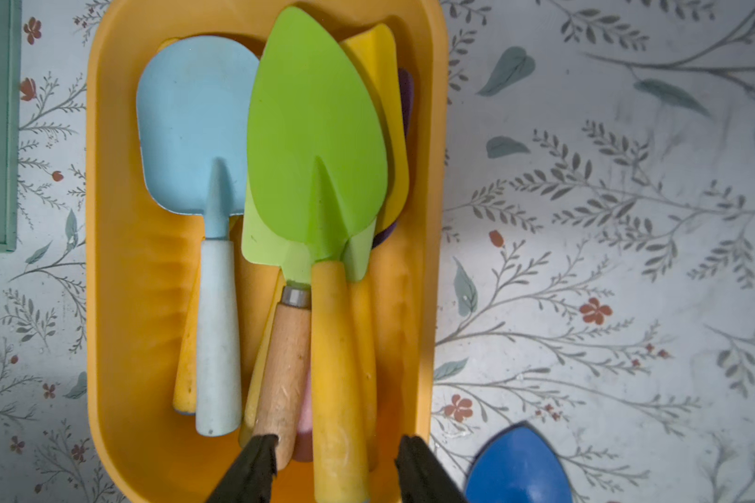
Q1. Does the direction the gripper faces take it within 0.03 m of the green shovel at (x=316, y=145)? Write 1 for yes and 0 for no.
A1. 0

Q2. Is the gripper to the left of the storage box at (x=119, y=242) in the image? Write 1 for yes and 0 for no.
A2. 0

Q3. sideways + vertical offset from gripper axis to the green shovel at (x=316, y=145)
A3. 0.013 m left, then 0.071 m up

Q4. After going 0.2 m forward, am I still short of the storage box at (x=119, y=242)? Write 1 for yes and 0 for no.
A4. 0

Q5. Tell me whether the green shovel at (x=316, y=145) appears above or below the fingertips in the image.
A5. above

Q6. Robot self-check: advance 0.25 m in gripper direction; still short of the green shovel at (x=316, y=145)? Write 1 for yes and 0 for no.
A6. 0

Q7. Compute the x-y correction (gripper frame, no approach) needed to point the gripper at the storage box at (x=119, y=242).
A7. 0.120 m left, then 0.026 m up

